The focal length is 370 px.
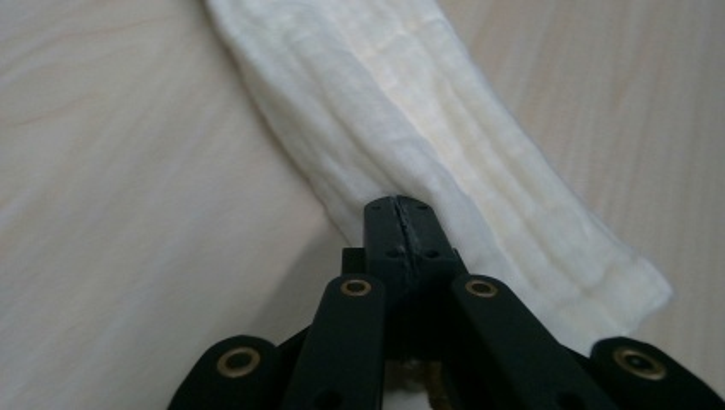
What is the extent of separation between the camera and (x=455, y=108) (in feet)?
0.386

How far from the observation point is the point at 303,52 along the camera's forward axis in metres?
0.099

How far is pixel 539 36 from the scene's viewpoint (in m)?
0.165

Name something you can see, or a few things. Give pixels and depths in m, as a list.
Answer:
- cloth [445,127]: 0.112 m

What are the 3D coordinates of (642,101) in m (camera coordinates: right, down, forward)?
(0.125, -0.046, 0.163)

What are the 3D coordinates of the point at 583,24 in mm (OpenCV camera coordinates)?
(106, -85, 174)

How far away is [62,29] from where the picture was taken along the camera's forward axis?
12.2 cm

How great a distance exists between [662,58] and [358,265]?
0.632 ft

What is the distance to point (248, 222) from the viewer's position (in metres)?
0.112

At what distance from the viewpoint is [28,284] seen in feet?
0.312

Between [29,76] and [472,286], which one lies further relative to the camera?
[29,76]

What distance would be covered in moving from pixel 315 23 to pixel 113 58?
69 mm

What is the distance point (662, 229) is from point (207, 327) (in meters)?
0.164

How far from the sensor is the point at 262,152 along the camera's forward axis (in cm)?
12.0

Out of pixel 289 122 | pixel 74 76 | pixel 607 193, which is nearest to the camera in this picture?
pixel 289 122

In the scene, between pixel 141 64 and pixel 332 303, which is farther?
pixel 141 64

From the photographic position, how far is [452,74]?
126 mm

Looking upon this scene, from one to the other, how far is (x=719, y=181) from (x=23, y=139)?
0.255m
